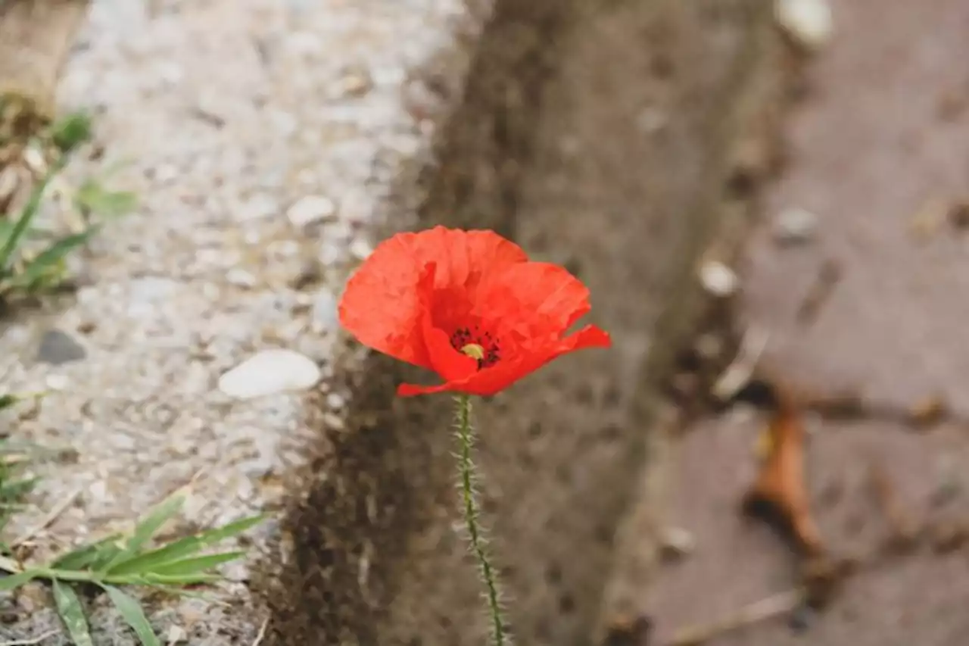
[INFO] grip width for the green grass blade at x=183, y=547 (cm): 0.5
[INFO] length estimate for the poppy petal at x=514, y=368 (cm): 4.4
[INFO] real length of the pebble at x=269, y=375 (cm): 2.7
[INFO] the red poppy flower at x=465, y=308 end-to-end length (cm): 5.7
